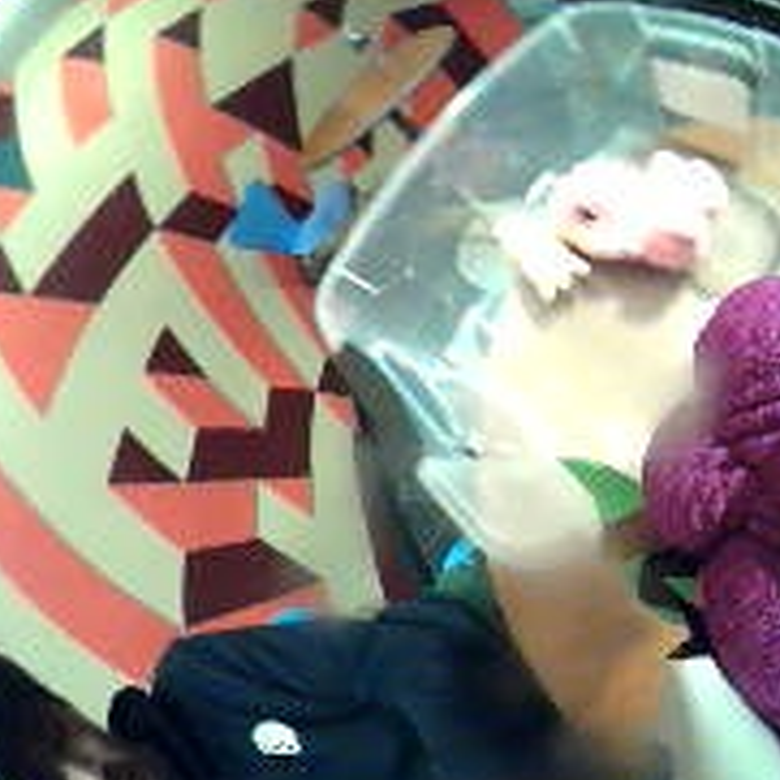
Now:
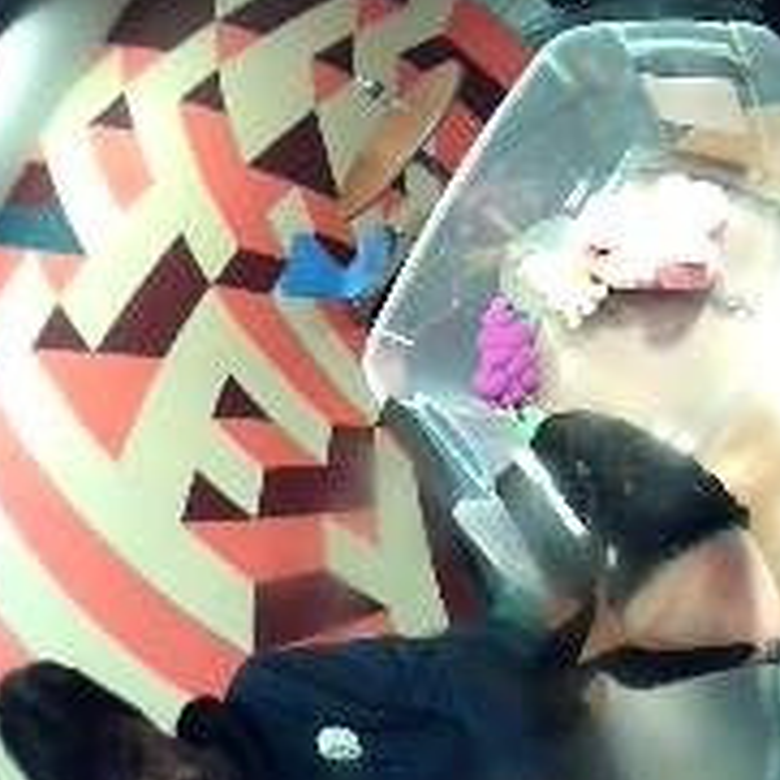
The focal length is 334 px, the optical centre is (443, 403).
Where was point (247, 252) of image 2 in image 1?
[199, 197]
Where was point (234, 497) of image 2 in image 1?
[165, 459]
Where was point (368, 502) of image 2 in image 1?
[304, 468]
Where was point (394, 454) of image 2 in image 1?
[332, 420]
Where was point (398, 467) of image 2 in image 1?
[336, 433]
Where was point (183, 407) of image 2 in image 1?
[116, 359]
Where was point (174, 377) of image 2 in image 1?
[109, 326]
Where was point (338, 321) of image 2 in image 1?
[285, 277]
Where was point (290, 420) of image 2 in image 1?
[227, 379]
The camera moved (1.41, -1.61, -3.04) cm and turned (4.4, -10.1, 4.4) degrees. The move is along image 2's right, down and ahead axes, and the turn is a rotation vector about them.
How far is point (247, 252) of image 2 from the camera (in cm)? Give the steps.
Same point in image 1: (199, 197)
Lens distortion: too large to triangulate
Depth ≈ 164.8 cm
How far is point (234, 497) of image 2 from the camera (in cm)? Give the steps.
Same point in image 1: (165, 459)
Lens distortion: too large to triangulate
Depth ≈ 108.5 cm
